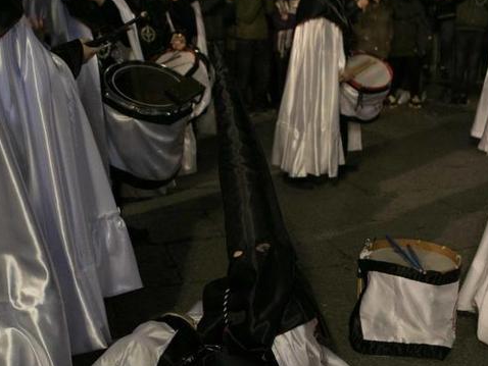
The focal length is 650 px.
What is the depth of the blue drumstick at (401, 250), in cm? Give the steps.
Opposite edges: (386, 234), (421, 268)
True size ≈ 25.6 cm
Size in pixels = √((421 - 386)² + (268 - 234)²) = 49 px
Distance = focal length × true size / size in pixels = 650 × 25.6 / 49 = 339.6 cm
